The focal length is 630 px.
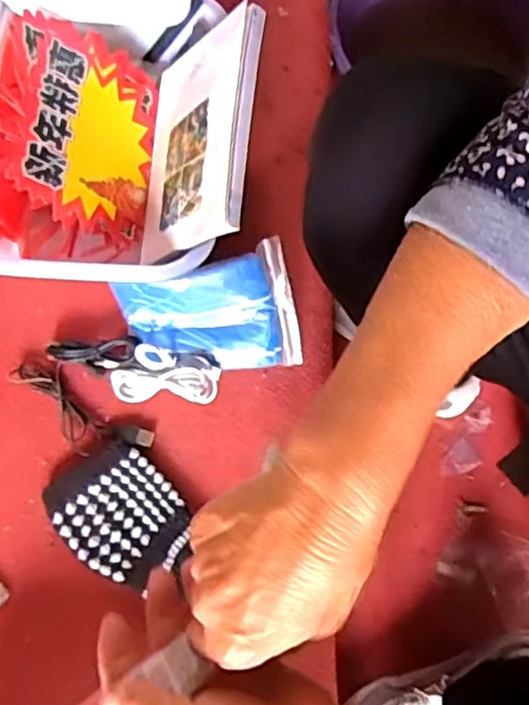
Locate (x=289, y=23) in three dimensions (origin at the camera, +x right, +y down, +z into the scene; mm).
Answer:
(29, -357, 682)

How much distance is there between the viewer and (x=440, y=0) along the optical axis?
2.680 ft

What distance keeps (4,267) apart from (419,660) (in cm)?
54.5

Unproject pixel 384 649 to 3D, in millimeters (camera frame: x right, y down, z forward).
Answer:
(127, 309, 652)

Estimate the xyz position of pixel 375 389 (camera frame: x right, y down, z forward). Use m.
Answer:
(0.048, 0.016, 0.265)

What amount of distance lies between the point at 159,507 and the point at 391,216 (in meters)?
0.309

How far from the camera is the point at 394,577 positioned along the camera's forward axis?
2.207 feet

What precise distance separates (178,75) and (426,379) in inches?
18.14

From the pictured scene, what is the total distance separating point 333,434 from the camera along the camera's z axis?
0.874 feet

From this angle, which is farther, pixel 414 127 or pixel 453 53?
pixel 453 53

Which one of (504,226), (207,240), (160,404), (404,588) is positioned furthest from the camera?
(404,588)

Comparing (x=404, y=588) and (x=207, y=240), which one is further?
(x=404, y=588)

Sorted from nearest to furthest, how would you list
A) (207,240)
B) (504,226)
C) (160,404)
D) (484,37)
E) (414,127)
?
1. (504,226)
2. (414,127)
3. (207,240)
4. (160,404)
5. (484,37)

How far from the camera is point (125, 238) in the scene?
23.00 inches

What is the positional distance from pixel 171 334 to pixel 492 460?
38.9cm

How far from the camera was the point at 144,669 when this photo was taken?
330mm

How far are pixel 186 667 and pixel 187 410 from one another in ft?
0.845

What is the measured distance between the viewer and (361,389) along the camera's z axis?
0.880ft

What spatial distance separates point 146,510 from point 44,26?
41.6 cm

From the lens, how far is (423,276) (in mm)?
268

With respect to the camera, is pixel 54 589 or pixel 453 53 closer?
pixel 54 589

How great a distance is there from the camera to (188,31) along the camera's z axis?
2.016 feet

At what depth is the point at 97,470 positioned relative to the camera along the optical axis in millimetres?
542
